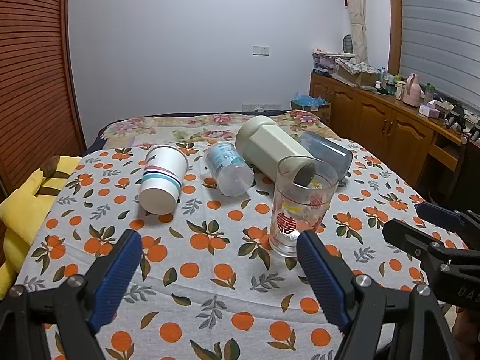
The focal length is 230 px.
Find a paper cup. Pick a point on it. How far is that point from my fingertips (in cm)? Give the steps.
Where the fingertips would meet: pixel (219, 232), depth ≈ 13.1 cm
Paper cup: pixel (162, 184), depth ≈ 29.4 cm
Forward = object depth − fingertip depth = 29.4 − 13.1 = 16.3 cm
Right of the fingertips ≈ -7.3 cm
Down from the fingertips ≈ -1.8 cm
Straight-line distance = √(forward² + right² + down²) = √(16.3² + (-7.3)² + (-1.8)²) = 18.0 cm
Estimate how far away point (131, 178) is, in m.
0.39
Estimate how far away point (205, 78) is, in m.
2.04
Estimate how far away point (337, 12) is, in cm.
181.0
